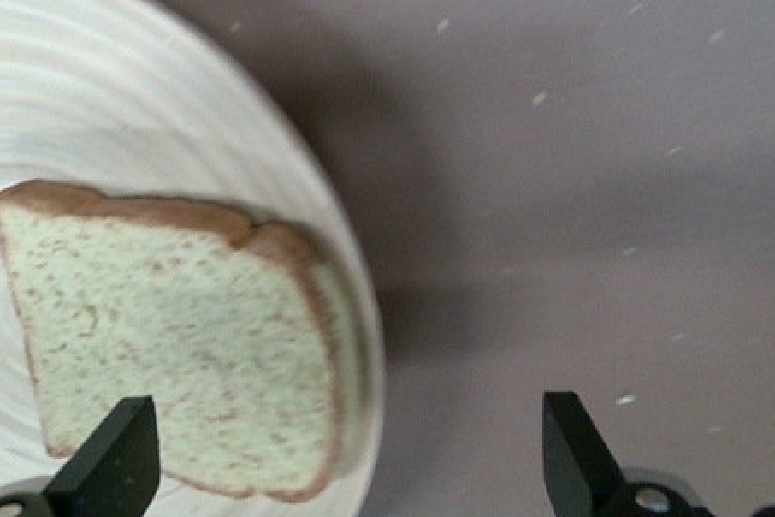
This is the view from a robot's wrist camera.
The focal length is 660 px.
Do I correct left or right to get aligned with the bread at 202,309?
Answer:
Left.
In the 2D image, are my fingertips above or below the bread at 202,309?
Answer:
Below.
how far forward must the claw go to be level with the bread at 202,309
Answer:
About 65 mm.
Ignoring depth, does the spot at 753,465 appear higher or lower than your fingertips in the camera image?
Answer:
Lower.
